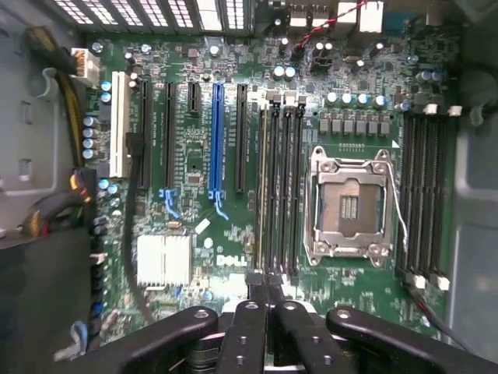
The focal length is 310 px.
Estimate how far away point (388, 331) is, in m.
0.091
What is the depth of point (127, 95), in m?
0.256
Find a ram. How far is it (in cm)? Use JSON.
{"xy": [265, 195], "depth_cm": 26.4}
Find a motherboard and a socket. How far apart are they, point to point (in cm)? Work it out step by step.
Motherboard: at (194, 70), depth ≈ 26.2 cm
Socket: at (347, 204), depth ≈ 26.5 cm
Difference in the image plane ≈ 17.5 cm
Depth difference = 26.5 − 26.2 = 0.3 cm
Total distance = √(difference in the image plane² + depth difference²) = √(17.5² + 0.3²) = 17.5 cm
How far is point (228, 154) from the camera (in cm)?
26.5
